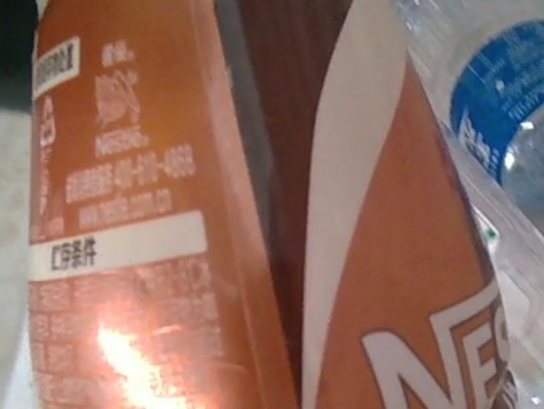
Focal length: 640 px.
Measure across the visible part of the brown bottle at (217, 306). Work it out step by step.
Real size ≈ 5.0 cm
Opposite edges: (31, 345), (488, 252)
Apparent size = √((488 − 31)² + (345 − 252)²) = 466 px
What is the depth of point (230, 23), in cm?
5.9
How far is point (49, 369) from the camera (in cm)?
6.3
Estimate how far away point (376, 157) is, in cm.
6.4
